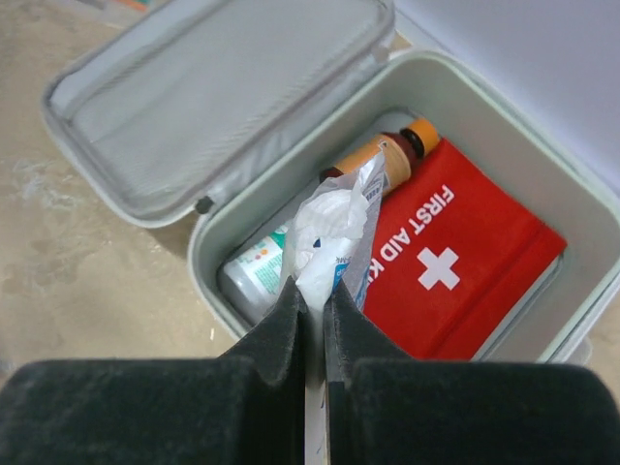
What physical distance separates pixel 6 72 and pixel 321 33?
29.3cm

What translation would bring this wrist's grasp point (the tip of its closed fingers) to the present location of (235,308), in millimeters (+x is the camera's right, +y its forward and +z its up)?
(-55, 150, -36)

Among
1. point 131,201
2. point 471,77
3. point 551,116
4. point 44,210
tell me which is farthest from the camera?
point 551,116

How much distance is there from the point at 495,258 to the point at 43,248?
36.7 centimetres

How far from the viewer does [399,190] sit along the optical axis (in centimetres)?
34.5

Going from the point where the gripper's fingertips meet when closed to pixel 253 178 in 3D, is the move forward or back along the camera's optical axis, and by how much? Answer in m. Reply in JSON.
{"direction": "forward", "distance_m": 0.136}

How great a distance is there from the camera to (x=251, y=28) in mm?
340

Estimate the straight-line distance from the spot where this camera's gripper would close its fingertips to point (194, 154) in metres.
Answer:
0.168

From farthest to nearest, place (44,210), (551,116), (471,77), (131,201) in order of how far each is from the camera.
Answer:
(551,116)
(44,210)
(471,77)
(131,201)

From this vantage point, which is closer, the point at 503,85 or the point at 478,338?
the point at 478,338

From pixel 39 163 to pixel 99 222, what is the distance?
7.7cm

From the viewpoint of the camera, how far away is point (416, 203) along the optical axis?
1.115 ft

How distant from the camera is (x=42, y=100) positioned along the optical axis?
359 mm

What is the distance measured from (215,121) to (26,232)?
19.4 centimetres

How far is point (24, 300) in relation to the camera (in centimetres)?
33.7

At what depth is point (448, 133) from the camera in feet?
1.204

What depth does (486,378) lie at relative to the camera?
3.3 cm

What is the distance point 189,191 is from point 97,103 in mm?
138

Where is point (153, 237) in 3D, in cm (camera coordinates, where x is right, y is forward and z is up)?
(-13.0, 35.3, -0.5)

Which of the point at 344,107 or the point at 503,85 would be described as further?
the point at 503,85

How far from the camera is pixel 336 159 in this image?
0.362 meters

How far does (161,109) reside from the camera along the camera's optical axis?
1.039 ft

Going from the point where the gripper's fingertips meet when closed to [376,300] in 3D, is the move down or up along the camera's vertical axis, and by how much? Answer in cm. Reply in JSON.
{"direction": "down", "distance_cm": 3.4}

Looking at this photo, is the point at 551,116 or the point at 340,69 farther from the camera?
the point at 551,116

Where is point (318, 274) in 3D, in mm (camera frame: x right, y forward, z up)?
(3, 129, -13)

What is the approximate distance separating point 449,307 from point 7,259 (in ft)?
1.167

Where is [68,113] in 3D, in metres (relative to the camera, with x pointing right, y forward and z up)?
(-0.193, 0.341, 0.095)
